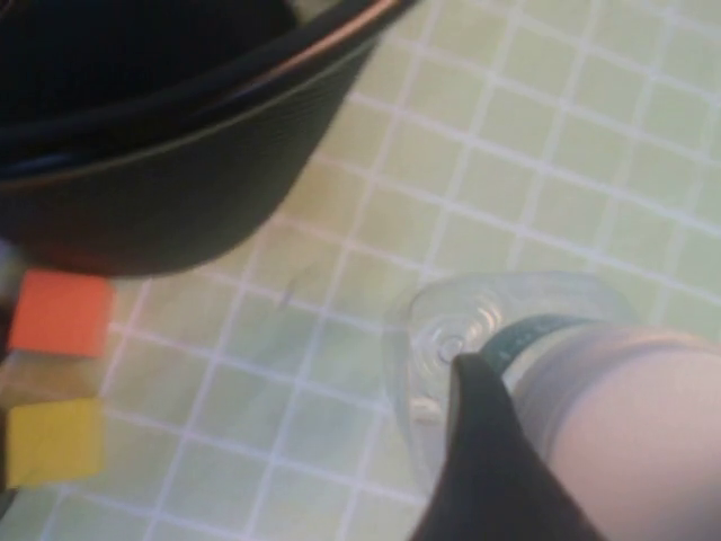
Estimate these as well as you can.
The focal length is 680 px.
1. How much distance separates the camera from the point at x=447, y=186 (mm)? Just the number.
339
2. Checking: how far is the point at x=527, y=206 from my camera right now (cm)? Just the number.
34.2
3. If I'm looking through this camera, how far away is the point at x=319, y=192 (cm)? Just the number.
33.0
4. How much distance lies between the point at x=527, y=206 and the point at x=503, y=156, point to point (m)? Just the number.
0.029
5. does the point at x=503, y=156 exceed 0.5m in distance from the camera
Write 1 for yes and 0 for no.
0
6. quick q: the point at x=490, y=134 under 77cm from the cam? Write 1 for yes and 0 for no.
1
